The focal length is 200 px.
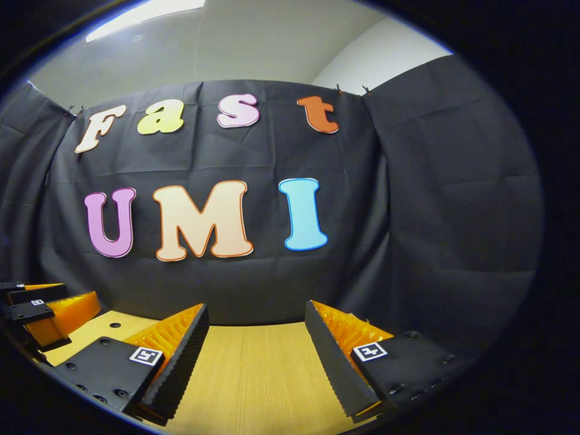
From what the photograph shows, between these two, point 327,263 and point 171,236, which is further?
point 327,263

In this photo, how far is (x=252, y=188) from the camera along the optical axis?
73.4cm

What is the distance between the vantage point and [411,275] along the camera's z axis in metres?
0.68

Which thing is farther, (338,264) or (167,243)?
(338,264)

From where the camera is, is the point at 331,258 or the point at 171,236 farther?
the point at 331,258

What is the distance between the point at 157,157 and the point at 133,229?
0.38 metres

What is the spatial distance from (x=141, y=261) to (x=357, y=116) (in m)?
1.31

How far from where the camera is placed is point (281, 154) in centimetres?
77.3

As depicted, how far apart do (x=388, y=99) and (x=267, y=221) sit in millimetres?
913

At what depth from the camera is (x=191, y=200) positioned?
0.68 meters

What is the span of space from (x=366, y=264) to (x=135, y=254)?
3.361ft

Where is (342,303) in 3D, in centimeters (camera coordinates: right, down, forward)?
(25.7, 44.2, 79.6)

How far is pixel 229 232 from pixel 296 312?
1.610ft

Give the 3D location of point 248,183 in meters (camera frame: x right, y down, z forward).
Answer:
(-0.160, -0.151, 0.731)

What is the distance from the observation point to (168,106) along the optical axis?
0.67 m

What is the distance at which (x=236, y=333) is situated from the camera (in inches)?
23.45

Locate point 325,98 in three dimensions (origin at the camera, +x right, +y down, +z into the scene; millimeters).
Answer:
(221, -717, 846)

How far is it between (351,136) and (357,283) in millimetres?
776

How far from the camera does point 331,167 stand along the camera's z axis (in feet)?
2.68

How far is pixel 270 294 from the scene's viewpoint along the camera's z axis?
2.408 feet

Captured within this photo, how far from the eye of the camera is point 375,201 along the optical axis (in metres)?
0.83
